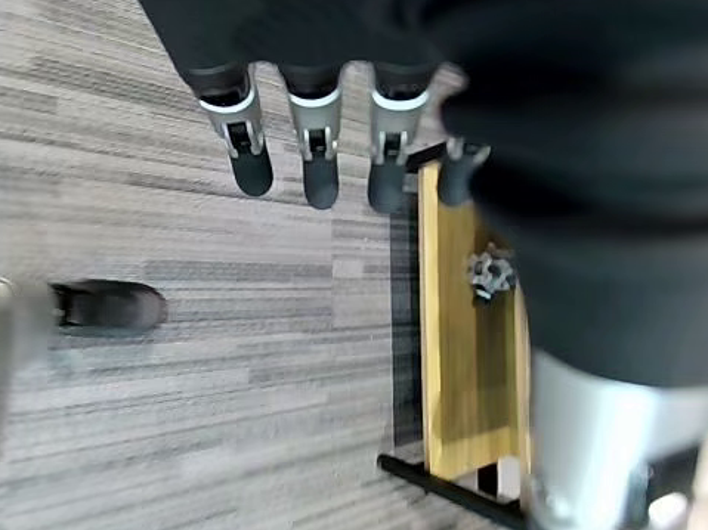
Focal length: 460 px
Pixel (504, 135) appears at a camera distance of 58 mm.
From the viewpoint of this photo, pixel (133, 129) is 618 mm away.
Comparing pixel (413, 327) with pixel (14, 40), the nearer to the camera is pixel (14, 40).
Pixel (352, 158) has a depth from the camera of 815 mm.
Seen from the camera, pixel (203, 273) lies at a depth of 662 mm.
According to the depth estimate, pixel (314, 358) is 757 mm from the camera.
